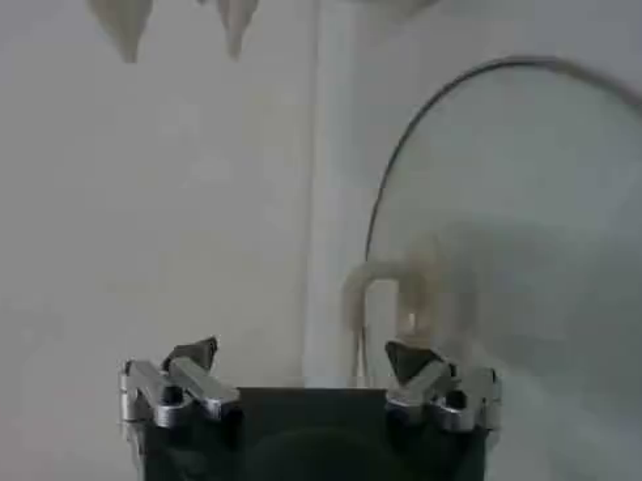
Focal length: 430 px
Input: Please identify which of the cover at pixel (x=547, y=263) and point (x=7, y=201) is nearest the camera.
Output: The cover at pixel (x=547, y=263).
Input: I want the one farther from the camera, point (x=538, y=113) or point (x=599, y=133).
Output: Point (x=538, y=113).
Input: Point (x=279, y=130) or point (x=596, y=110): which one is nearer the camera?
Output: Point (x=596, y=110).
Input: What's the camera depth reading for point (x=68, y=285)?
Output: Roughly 57.0 centimetres.
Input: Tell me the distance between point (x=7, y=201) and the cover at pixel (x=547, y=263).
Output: Roughly 61.6 centimetres.
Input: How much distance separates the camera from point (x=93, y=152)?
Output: Roughly 54.5 centimetres.
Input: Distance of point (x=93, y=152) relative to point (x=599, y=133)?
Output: Roughly 55.7 centimetres.
